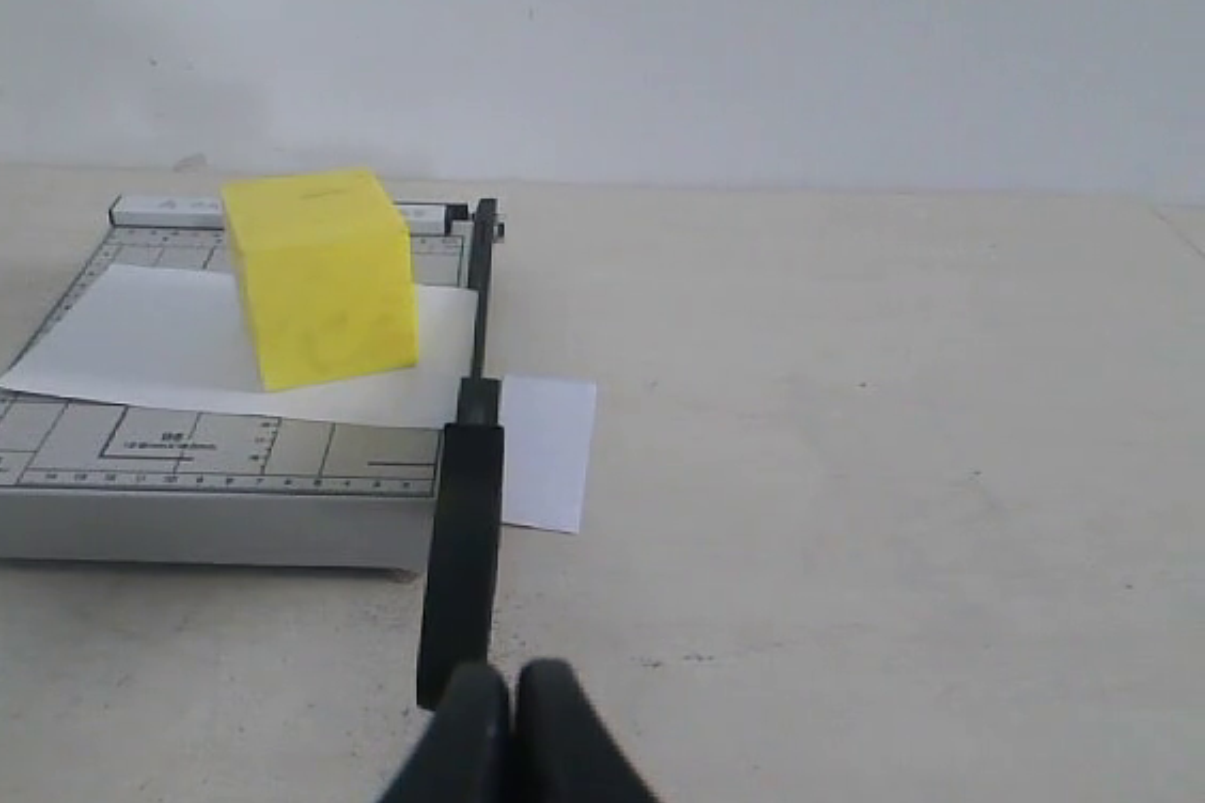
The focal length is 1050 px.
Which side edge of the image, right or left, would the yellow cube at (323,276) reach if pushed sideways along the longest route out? right
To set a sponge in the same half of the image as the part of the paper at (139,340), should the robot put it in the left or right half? left
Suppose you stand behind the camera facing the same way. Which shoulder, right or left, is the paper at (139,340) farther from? right
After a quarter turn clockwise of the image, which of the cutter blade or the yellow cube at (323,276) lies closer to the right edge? the yellow cube
